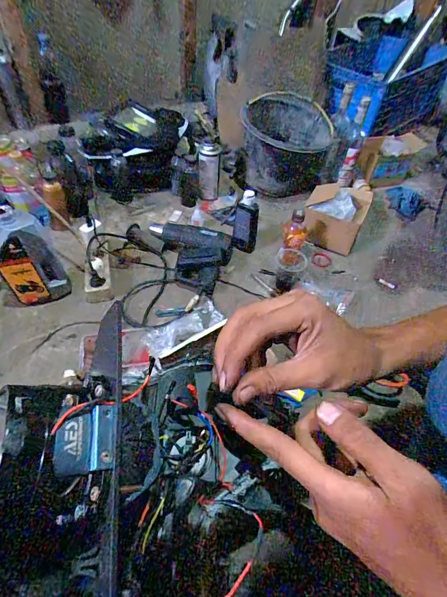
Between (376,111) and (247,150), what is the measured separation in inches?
23.30

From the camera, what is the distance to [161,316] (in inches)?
29.38

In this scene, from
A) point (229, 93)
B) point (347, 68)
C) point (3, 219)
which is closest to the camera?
point (3, 219)

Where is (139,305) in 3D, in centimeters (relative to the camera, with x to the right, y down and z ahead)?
(-19.0, 1.5, 75.7)

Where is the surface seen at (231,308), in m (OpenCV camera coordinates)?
(0.018, 0.024, 0.772)

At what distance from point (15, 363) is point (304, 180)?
3.108ft

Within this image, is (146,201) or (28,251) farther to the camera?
(146,201)

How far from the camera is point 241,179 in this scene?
1.12 m

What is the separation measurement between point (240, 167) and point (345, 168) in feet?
1.08

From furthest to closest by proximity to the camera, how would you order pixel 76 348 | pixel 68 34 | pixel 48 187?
pixel 68 34, pixel 48 187, pixel 76 348

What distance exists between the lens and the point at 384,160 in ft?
3.48

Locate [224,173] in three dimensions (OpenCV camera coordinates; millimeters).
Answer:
(5, -421, 1116)

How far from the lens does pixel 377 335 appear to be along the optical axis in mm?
311

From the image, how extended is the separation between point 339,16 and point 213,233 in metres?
0.83

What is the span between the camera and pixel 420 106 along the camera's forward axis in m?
1.32

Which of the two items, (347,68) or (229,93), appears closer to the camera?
(229,93)

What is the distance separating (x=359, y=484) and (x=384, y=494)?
0.01 m

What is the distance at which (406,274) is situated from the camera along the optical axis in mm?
881

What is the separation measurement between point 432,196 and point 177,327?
3.100ft

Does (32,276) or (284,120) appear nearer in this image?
(32,276)

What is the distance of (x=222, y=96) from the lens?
1140 millimetres

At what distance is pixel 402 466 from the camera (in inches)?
7.99

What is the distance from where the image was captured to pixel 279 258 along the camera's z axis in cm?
85.5
